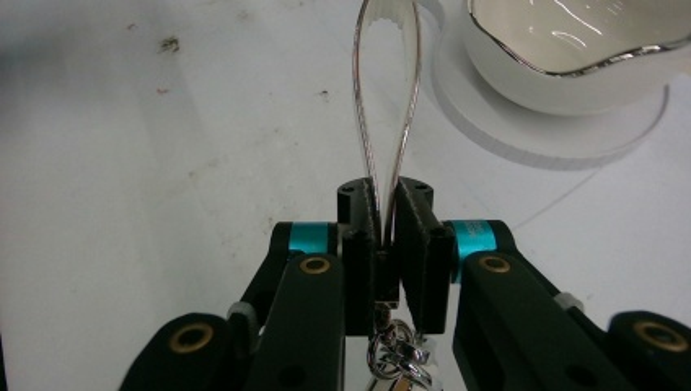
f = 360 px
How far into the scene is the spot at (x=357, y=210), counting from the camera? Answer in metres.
0.091 metres
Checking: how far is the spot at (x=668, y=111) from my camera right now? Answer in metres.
0.258 metres
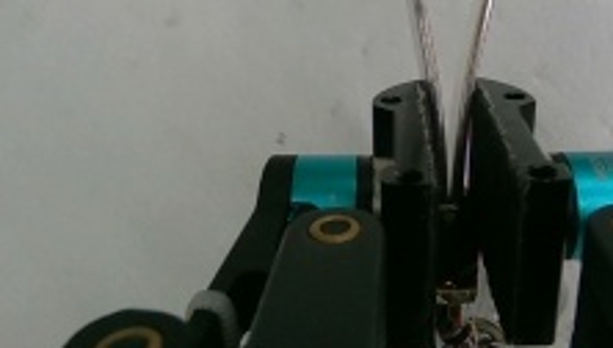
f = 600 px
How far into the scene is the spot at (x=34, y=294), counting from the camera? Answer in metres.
0.164 metres
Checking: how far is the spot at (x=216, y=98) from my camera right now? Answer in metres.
0.167 metres
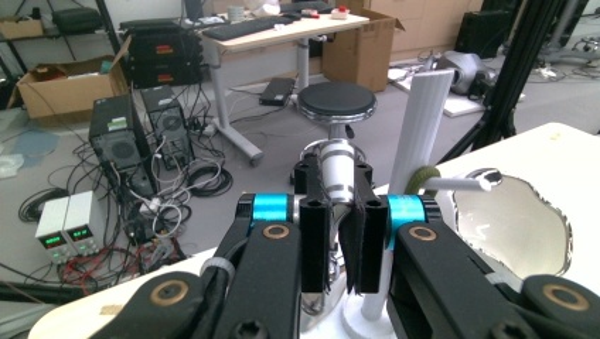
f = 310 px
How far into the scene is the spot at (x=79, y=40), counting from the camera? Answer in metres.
2.288 metres
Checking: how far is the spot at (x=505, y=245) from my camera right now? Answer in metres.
0.346 metres
